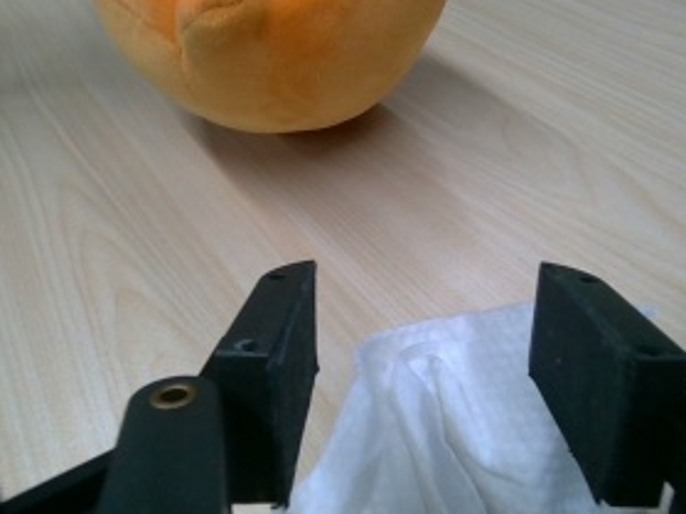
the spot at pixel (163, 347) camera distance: 18.7 cm
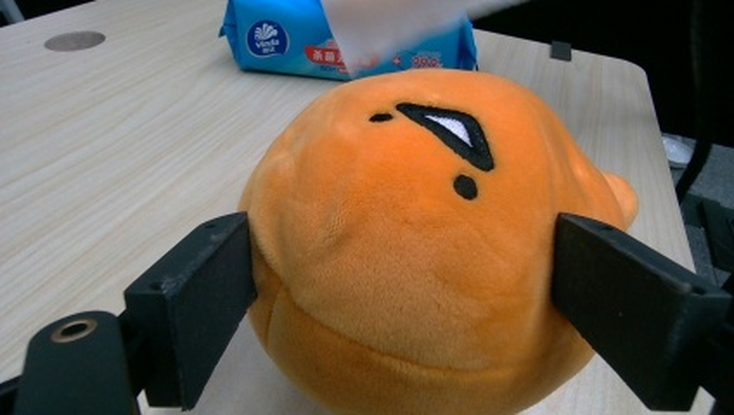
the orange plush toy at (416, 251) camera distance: 7.6 cm
